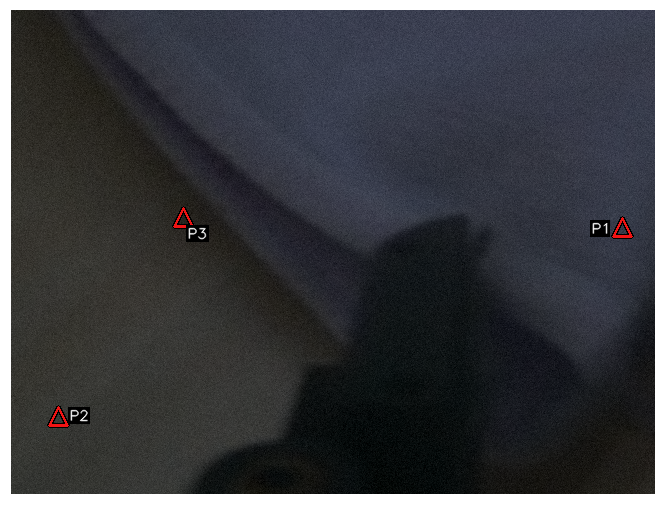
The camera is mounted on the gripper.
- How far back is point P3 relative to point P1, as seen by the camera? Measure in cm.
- approximately 3.4 cm
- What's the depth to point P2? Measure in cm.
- approximately 13.2 cm
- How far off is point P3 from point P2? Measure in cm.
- approximately 2.8 cm
